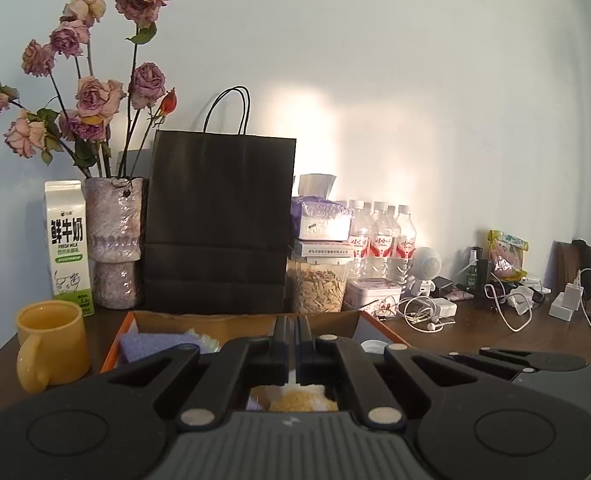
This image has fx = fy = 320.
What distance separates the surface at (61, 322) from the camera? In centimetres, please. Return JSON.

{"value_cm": 33.9}

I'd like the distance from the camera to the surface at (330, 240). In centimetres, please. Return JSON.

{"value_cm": 57.2}

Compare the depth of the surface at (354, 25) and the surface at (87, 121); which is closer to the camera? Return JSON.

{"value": "surface at (87, 121)"}

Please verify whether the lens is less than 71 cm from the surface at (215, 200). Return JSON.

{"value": true}

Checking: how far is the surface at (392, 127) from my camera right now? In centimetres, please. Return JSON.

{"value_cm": 70.9}

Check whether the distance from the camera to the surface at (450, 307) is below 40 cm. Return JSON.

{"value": false}

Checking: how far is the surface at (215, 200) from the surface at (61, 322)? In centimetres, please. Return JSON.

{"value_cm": 32.6}

